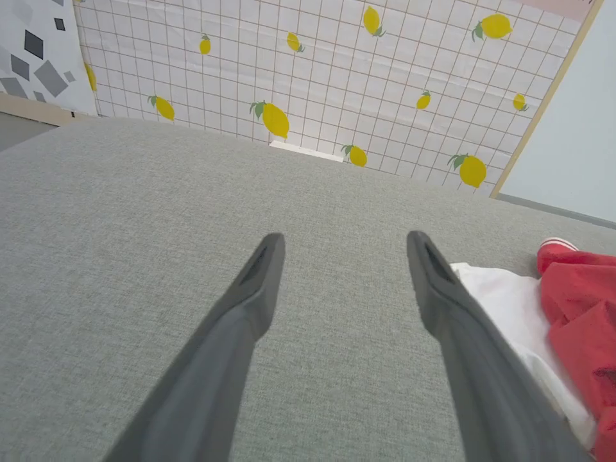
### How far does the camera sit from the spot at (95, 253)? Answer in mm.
Close to 226 millimeters.

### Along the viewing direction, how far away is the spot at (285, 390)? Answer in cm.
17.0 centimeters.

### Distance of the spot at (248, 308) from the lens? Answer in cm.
Looks like 7.8 centimeters.

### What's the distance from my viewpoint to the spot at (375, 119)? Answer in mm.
837 millimeters.

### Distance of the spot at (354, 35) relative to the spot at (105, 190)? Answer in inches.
~27.1 inches

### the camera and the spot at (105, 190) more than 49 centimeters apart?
No

